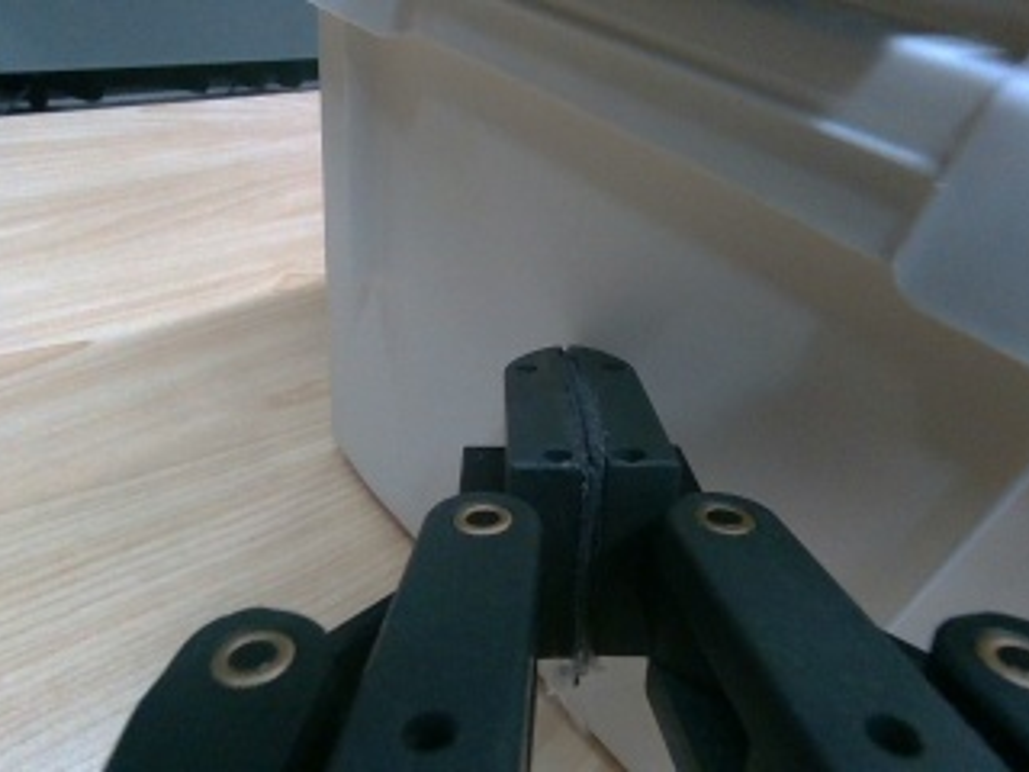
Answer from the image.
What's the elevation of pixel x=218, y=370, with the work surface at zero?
~0.000 metres

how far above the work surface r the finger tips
~0.069 metres

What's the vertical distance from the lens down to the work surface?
~0.143 metres

